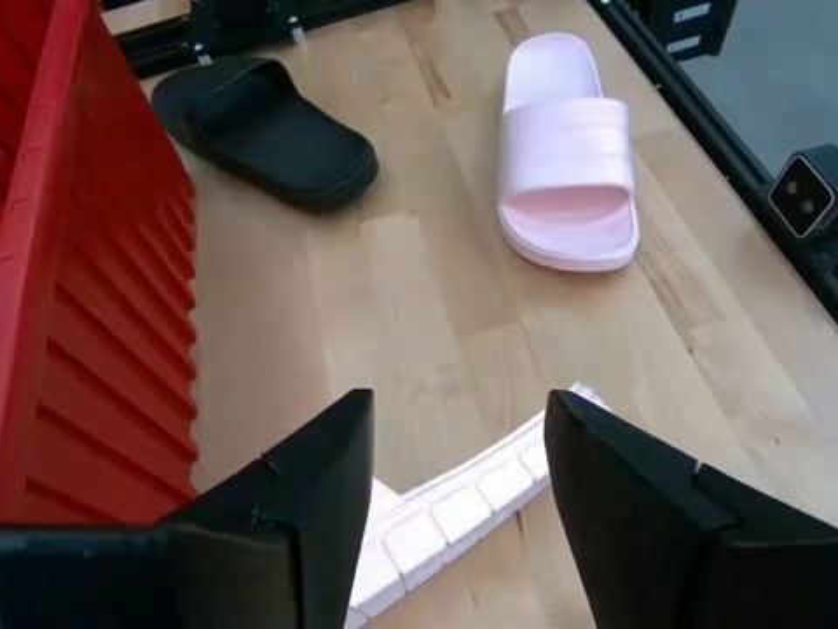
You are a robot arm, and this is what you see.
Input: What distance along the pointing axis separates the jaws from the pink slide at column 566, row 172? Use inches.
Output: roughly 12.3 inches
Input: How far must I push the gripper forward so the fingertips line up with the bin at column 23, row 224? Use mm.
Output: roughly 132 millimetres
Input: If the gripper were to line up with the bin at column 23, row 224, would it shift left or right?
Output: left
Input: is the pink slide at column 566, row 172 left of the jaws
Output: nope
